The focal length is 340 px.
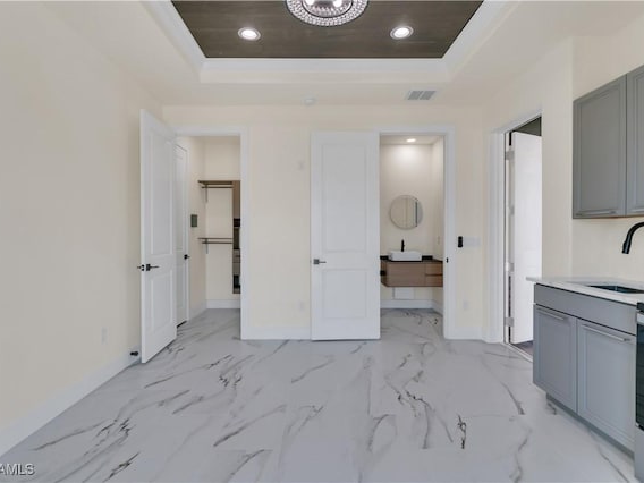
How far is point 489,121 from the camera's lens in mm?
3746

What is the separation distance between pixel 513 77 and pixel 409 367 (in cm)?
286

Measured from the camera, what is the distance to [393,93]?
3.51 m

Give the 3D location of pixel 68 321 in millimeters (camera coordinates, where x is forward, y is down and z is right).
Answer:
(2374, 561, -1779)

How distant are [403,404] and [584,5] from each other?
2.88 metres

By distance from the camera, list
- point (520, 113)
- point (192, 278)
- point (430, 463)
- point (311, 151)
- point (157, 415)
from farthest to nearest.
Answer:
point (192, 278) → point (311, 151) → point (520, 113) → point (157, 415) → point (430, 463)

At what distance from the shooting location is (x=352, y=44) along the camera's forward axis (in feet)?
9.47

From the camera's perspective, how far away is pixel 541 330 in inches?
95.9

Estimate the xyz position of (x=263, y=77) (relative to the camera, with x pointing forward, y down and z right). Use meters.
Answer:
(3.23, -1.56, -0.56)

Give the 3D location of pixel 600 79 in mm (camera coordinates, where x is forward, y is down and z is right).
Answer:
(2525, -1187, 2043)

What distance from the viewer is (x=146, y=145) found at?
10.2ft

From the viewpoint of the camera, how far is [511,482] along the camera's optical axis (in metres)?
1.66

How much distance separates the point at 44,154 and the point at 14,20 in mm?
750

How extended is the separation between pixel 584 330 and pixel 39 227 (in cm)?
341

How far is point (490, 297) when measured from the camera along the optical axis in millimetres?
3818

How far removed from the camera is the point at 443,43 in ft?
9.54

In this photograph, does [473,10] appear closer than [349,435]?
No

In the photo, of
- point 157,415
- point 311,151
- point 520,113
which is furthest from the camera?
point 311,151

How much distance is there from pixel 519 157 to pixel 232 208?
3837 mm

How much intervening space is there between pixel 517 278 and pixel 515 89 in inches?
75.3

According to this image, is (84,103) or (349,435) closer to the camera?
(349,435)

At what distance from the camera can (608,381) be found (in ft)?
6.23

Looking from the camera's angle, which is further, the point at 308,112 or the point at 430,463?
the point at 308,112
